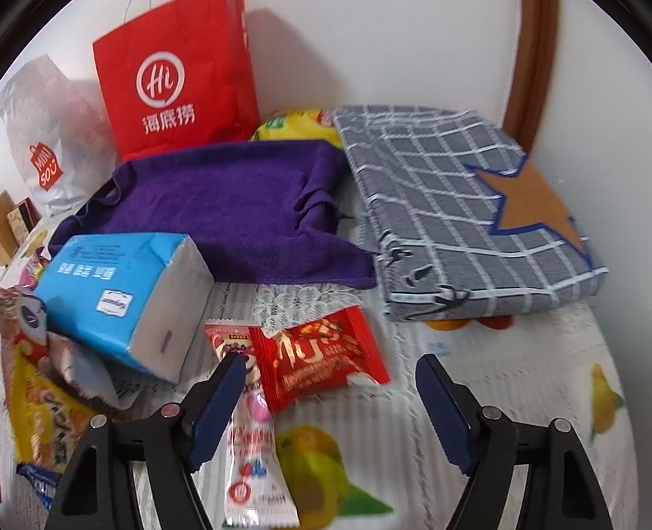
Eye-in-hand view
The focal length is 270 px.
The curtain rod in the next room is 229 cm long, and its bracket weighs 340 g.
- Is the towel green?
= No, the towel is purple.
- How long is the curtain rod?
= 229 cm
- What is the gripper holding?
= The gripper is open and isn't holding anything.
- Please determine how far apart the purple towel at (x=223, y=210) and the red packet at (x=319, y=360) are. Report lengths in cm. Digits only.
= 19.7
- Who's farther from the camera here, the long white-pink packet at (x=254, y=465) or the red packet at (x=319, y=360)?
= red packet
- Give me the range from the camera to the blue tissue pack at (x=118, y=289). Report lengths in cm. Digits only.
= 12.2
- How far do you reckon the blue tissue pack at (x=118, y=289) is from pixel (x=546, y=415)? Report lengths in cm. Digits only.
= 28.4
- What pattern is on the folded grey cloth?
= It has a white grid pattern with a large brown star edged in blue.
